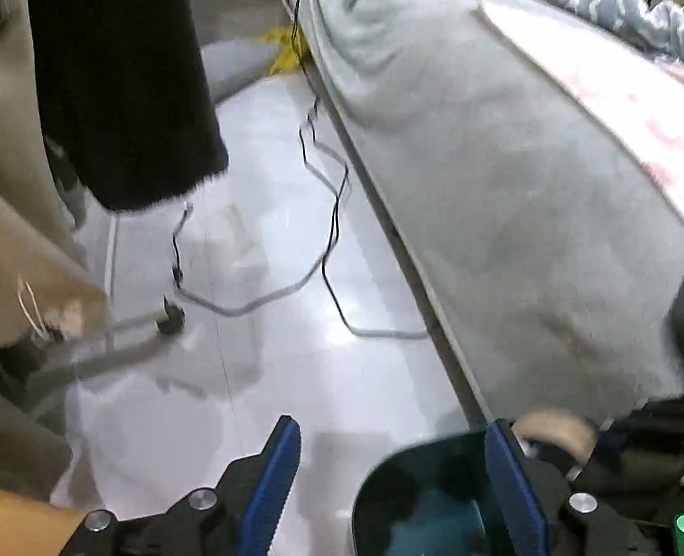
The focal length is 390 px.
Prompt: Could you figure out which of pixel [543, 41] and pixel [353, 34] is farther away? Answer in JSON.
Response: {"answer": "pixel [353, 34]"}

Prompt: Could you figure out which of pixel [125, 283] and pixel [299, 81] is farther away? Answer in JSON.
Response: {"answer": "pixel [299, 81]"}

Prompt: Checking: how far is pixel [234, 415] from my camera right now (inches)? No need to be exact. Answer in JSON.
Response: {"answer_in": 20}

